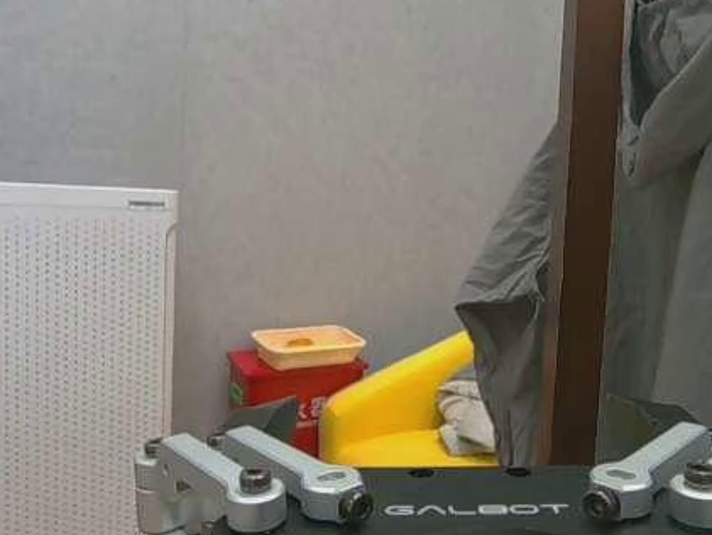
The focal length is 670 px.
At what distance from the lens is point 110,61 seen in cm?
173.4

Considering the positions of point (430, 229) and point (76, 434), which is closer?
point (76, 434)

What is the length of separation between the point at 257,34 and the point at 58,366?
3.428 feet

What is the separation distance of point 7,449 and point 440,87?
1.555m

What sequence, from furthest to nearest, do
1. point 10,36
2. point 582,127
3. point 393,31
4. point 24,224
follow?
point 393,31
point 10,36
point 24,224
point 582,127

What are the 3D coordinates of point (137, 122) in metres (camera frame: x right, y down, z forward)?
(-0.561, -0.375, 1.779)

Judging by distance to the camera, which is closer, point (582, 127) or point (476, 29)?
point (582, 127)

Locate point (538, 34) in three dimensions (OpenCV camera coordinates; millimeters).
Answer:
(646, -823, 2291)

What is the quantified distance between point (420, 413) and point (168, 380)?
2.370 feet

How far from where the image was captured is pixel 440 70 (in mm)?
2143

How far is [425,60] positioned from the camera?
2.114m

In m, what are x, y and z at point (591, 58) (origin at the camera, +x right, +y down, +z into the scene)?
(0.177, -0.157, 0.484)

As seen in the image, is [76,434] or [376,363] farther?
[376,363]

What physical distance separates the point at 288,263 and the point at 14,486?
3.002 feet

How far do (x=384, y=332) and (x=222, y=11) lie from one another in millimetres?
1069

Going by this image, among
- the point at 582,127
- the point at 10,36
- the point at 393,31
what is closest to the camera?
the point at 582,127

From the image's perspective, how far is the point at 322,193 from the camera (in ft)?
6.627

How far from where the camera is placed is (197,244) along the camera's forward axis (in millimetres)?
1881

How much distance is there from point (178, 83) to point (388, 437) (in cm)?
109.2

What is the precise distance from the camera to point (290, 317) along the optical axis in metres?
2.023

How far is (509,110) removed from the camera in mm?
2276

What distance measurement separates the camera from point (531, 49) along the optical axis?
228.4 centimetres

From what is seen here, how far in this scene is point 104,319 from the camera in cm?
135.9
